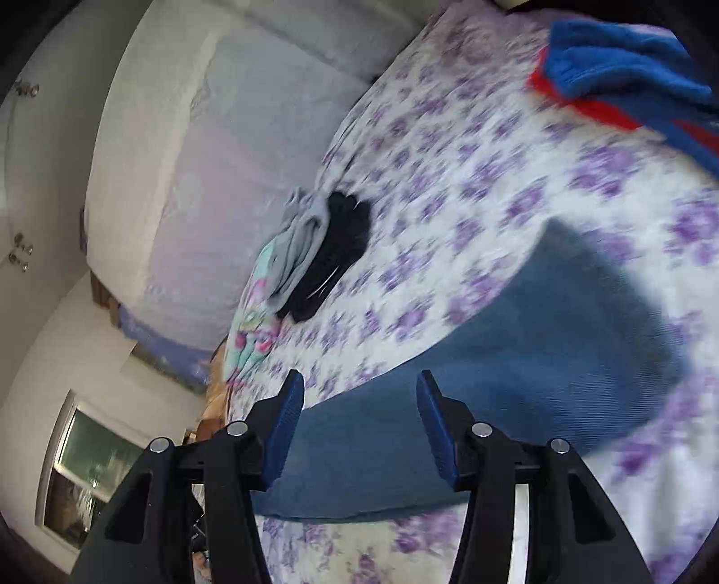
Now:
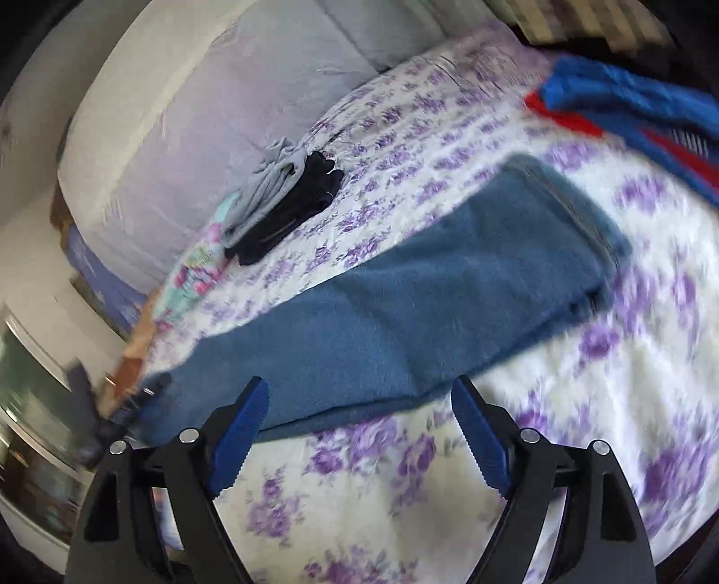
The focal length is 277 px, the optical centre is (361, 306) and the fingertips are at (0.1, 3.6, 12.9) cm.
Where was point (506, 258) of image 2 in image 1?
[556, 365]
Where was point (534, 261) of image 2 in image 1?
[585, 377]
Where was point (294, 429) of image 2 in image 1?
[377, 516]
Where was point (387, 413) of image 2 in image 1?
[451, 508]
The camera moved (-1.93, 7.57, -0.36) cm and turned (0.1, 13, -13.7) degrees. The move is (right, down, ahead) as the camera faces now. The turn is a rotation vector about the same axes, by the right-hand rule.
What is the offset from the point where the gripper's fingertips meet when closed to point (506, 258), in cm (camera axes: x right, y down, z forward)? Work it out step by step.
Same point in image 1: (556, 365)
Lens distortion: too large to triangulate
Depth by eye ≈ 12.5 cm
Right of the camera ≈ 7.3 cm
Down from the camera ≈ -2.5 cm
Offset = (right, down, depth) - fingertips = (7.3, -2.5, 12.5) - (0.1, 3.6, 12.9) = (7.2, -6.1, -0.4) cm
Between the fingers? no
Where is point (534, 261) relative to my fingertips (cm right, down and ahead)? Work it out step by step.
Same point in image 1: (585, 377)
Lens distortion: too large to triangulate
Depth by eye ≈ 11.2 cm
Right of the camera ≈ 8.2 cm
Down from the camera ≈ -2.2 cm
Offset = (right, down, depth) - fingertips = (8.2, -2.2, 11.2) - (0.1, 3.6, 12.9) = (8.1, -5.8, -1.7) cm
Between the fingers? no
